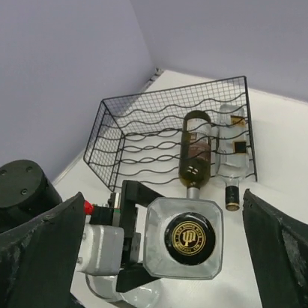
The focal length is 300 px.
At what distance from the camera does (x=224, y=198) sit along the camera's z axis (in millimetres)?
658

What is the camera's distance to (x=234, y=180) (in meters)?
0.61

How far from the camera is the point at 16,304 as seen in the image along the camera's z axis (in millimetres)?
86

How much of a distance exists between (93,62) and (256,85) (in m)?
0.48

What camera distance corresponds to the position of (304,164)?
25.47 inches

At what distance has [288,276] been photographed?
3.44 inches

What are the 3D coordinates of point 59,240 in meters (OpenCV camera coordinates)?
(-0.037, 0.034, 0.118)

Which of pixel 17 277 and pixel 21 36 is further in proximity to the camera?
pixel 21 36

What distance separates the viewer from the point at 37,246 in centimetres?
10.0

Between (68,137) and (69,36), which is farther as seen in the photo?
(68,137)

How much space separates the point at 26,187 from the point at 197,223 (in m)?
0.17

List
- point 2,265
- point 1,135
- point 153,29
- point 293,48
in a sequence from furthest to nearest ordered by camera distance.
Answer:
point 153,29, point 1,135, point 293,48, point 2,265

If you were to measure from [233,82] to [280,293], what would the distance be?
84.6cm

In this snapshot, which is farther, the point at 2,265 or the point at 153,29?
the point at 153,29

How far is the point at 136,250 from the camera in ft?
1.20

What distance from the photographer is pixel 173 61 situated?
994mm

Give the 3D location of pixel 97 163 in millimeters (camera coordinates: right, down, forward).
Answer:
(-158, 28, 838)

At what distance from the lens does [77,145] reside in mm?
942

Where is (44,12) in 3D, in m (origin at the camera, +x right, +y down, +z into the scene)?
(-0.266, -0.344, 0.739)

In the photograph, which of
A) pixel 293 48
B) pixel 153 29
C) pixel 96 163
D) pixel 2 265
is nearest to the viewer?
pixel 2 265

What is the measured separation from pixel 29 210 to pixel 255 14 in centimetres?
64.8

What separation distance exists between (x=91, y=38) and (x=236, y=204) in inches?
24.27

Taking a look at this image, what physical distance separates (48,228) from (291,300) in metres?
0.09
